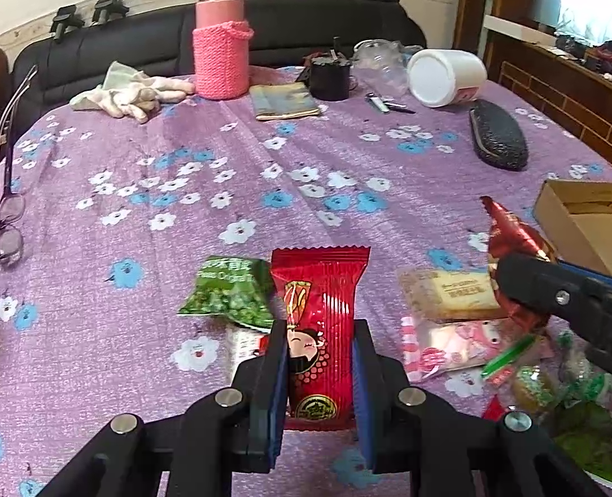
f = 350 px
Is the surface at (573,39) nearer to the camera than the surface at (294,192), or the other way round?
the surface at (294,192)
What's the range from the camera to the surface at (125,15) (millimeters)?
1122 mm
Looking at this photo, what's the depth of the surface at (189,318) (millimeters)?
196 mm
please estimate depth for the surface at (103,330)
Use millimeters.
185 mm
